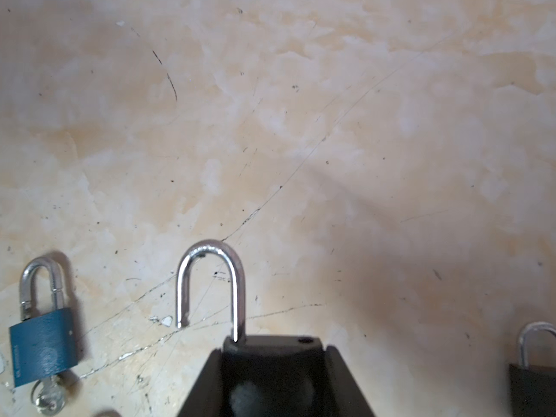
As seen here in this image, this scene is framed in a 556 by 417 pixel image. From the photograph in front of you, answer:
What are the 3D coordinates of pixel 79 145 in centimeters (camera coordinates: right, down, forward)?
(-15.1, -4.5, 21.3)

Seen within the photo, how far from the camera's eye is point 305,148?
0.652 ft

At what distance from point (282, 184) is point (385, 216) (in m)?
0.07

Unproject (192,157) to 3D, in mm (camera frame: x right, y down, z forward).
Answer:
(-61, -34, 204)

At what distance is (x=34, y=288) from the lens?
7.65 inches

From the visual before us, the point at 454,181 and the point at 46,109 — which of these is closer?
the point at 454,181

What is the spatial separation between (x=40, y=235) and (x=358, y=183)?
226 millimetres

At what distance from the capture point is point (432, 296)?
17.6cm

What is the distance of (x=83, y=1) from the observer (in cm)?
23.8

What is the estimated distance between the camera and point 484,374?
16.6 cm

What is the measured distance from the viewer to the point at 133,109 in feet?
0.70

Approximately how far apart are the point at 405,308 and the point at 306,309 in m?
0.06

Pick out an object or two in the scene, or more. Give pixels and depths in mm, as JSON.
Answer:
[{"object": "black padlock", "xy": [272, 389], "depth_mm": 86}]

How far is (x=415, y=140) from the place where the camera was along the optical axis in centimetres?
19.4

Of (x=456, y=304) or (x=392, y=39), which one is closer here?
(x=456, y=304)

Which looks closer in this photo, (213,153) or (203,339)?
(203,339)

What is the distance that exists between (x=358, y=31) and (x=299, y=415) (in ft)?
0.74

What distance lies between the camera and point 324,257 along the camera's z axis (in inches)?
7.25
